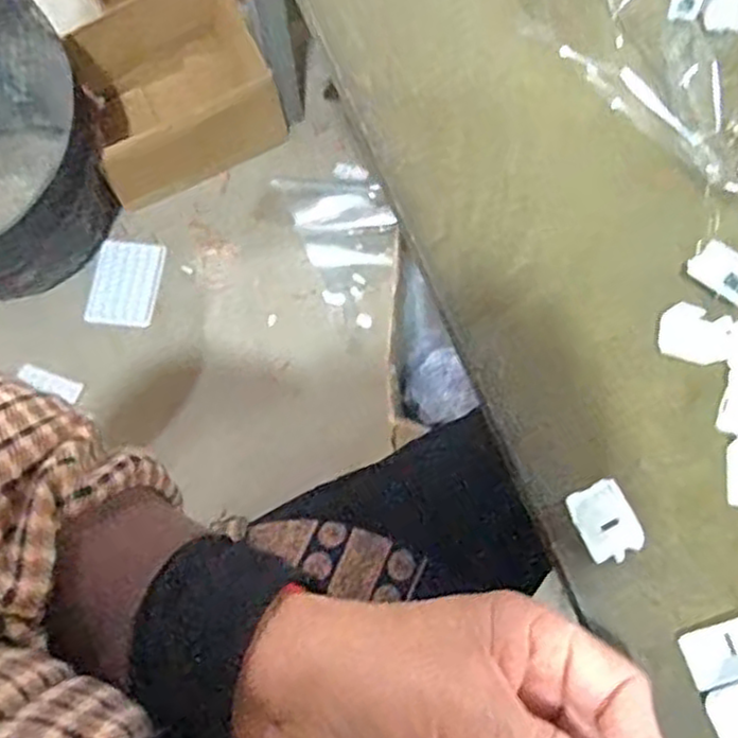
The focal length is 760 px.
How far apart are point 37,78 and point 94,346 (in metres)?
0.390

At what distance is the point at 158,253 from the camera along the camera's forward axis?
3.750 ft

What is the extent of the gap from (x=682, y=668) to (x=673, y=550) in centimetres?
4.3

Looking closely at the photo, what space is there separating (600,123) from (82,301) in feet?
3.037

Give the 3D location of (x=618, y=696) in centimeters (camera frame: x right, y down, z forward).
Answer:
(8.0, 10.4, 23.3)

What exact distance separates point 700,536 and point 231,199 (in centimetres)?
100.6

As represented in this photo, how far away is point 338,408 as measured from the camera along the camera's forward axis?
1056 mm

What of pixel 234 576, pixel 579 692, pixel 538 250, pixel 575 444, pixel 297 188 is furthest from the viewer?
pixel 297 188

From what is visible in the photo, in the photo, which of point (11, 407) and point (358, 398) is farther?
point (358, 398)

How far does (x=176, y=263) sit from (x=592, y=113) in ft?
2.866

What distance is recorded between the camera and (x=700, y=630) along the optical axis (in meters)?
0.267

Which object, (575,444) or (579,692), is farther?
(575,444)

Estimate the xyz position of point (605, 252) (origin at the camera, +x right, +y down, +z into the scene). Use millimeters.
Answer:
(104, -51, 331)

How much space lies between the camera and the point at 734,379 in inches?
11.88

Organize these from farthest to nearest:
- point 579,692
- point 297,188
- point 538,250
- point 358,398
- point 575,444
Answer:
point 297,188, point 358,398, point 538,250, point 575,444, point 579,692

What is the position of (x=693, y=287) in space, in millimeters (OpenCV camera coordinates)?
(139, -35, 321)

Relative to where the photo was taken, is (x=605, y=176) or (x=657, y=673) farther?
(x=605, y=176)

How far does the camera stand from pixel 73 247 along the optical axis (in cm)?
107.5

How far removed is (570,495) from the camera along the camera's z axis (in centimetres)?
28.9

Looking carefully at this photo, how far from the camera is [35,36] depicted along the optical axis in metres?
1.082

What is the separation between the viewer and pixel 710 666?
26.0cm

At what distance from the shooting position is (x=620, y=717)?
23.0 centimetres

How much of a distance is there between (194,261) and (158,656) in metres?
0.934
